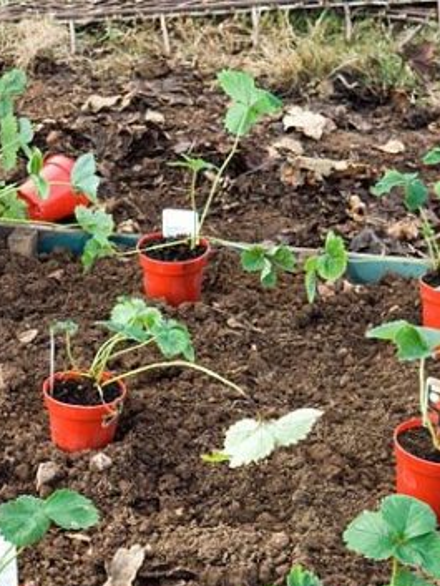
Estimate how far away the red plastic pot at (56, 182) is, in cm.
392.0
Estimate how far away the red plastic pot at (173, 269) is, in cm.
338.9
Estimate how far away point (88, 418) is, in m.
2.828
